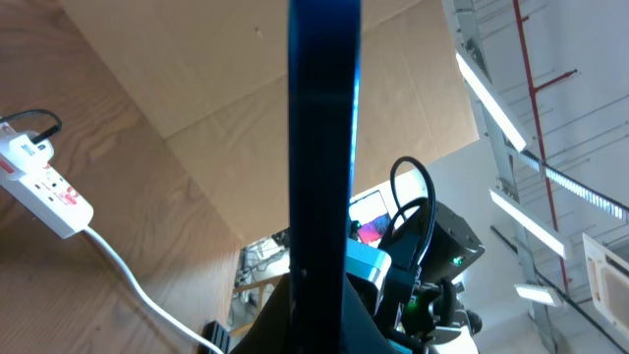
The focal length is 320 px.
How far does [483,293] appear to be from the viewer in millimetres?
4522

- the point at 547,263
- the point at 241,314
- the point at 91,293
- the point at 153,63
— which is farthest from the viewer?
the point at 547,263

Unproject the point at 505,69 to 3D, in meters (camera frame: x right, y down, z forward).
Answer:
(1.888, -1.079, 3.164)

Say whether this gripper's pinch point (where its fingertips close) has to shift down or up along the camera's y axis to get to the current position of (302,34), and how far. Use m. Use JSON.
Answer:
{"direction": "up", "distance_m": 0.055}

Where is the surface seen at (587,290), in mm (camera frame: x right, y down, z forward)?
(3616, 1513, 4223)

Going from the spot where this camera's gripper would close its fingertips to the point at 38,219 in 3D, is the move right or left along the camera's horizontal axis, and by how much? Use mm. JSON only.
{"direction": "left", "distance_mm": 388}

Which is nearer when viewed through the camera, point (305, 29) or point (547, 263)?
point (305, 29)

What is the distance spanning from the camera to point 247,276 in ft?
8.692

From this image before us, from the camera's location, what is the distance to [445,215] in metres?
0.285

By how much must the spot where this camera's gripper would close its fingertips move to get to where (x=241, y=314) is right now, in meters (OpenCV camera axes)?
(-0.578, 1.016, 2.347)

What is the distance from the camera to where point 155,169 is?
772 millimetres

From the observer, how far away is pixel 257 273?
2.814 m

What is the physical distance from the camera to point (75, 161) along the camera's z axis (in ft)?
1.799

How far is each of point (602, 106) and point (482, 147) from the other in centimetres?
114.6

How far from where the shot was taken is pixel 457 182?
3.798 meters

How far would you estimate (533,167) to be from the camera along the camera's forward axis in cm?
348.7

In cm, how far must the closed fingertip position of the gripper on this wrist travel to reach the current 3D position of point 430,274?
21.2

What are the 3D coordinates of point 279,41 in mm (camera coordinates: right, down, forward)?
(-90, -329, 773)

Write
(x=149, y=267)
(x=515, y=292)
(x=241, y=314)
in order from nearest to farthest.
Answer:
(x=149, y=267) → (x=241, y=314) → (x=515, y=292)

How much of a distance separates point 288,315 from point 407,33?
83.7cm

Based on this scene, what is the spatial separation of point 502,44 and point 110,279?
11.931 feet

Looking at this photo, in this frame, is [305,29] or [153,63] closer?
[305,29]

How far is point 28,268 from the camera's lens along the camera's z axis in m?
0.400

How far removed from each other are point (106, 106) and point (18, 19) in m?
0.197

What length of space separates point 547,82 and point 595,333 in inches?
133.13

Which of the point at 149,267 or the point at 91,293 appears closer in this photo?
the point at 91,293

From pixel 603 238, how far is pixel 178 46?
16.654 ft
